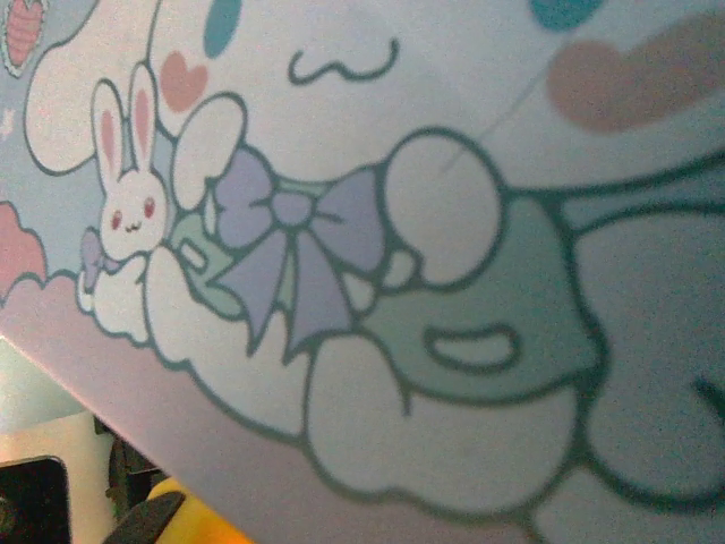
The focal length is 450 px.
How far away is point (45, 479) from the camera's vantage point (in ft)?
0.392

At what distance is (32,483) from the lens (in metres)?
0.116

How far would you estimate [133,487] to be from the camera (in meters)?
0.140

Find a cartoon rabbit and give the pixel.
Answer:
[127, 193]
